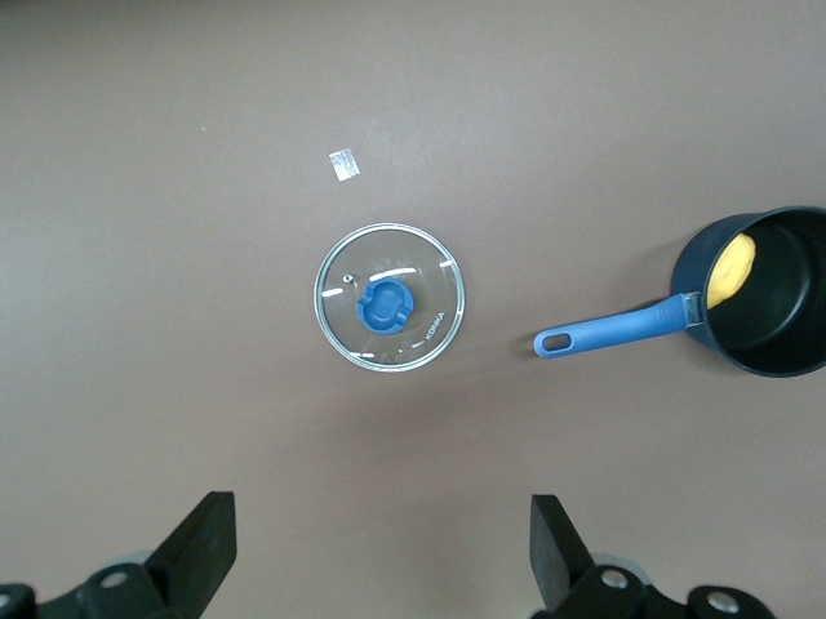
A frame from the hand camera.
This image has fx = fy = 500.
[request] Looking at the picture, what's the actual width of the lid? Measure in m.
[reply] About 0.172 m
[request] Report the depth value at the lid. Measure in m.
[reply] About 0.530 m
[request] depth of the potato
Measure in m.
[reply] About 0.525 m
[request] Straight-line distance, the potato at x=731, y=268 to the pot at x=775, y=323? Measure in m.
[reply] About 0.088 m
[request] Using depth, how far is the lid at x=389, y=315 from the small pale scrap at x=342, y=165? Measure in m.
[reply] About 0.176 m
